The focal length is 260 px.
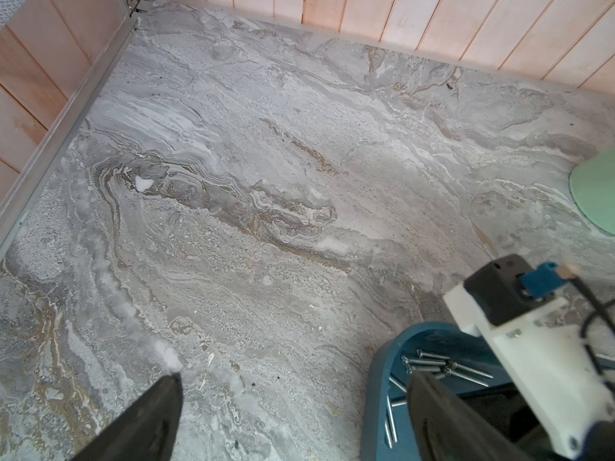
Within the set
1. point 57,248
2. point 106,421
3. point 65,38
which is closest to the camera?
point 106,421

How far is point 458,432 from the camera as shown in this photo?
6.7 cm

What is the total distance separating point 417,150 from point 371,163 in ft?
0.224

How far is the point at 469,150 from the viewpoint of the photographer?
0.360 meters

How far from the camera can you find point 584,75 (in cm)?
44.4

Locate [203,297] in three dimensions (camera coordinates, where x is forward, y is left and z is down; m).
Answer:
(0.253, 0.105, 0.063)

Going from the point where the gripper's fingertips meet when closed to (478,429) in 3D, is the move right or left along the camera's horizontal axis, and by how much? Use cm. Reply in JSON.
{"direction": "right", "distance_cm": 4.7}

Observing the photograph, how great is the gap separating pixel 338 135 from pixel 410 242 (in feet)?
0.512

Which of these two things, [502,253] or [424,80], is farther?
[424,80]

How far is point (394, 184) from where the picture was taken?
1.070 feet

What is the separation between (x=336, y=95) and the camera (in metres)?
0.366

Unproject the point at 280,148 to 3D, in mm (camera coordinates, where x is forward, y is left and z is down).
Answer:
(325, 36, -96)

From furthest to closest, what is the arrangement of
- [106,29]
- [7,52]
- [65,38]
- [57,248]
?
[106,29] → [65,38] → [7,52] → [57,248]

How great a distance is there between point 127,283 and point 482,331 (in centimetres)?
29.8

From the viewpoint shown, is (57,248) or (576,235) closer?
(57,248)

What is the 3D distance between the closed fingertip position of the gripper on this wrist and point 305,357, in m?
0.165

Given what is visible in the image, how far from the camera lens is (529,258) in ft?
1.029

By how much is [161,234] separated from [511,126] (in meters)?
0.480

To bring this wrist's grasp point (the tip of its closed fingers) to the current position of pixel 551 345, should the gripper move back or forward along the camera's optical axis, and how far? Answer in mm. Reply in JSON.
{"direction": "forward", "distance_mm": 59}

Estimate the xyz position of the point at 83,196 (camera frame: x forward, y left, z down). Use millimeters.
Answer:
(273, 247, -36)

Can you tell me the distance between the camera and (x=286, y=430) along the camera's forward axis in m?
0.225

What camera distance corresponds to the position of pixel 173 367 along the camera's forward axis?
9.02 inches

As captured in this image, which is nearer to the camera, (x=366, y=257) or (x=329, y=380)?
(x=329, y=380)

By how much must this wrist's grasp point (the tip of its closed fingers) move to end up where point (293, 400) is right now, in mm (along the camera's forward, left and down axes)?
(139, 9, 93)

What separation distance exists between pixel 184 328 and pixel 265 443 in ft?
0.392

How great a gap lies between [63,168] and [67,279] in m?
0.125

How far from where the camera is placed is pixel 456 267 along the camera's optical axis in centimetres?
29.8
